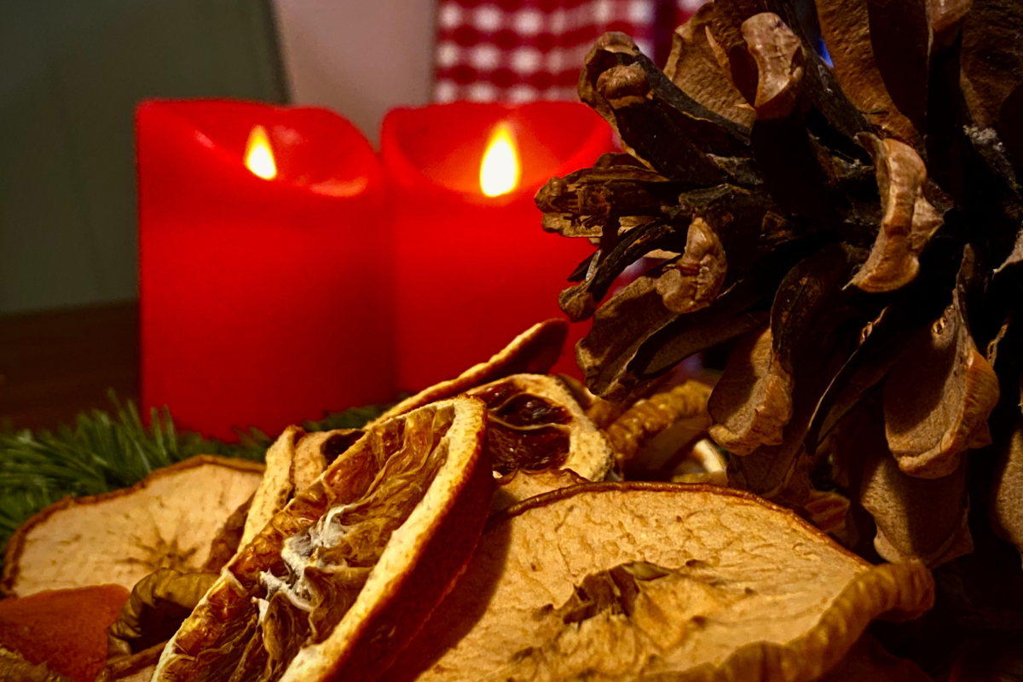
Measured across, the orange flame seen at column 499, row 163 comes to 1.2 cm.
Along its longest axis, the orange flame seen at column 499, row 163 measures 2.2 cm.
From the image, the width of the blurred background candle seen at column 259, row 266 is estimated at 7.0 cm.
